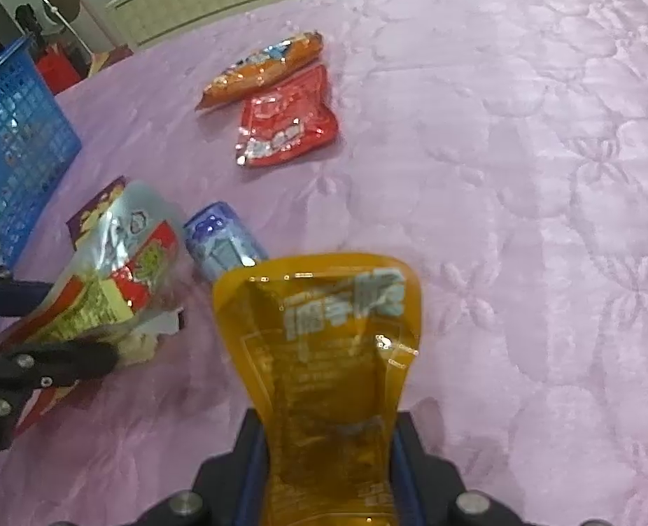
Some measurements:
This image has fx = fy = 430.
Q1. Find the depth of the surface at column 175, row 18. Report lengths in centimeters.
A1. 143.7 centimeters

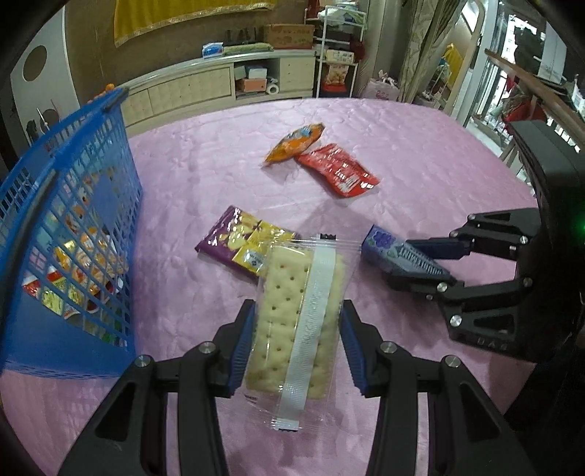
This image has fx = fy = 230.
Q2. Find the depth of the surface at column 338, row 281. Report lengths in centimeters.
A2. 11.2 centimeters

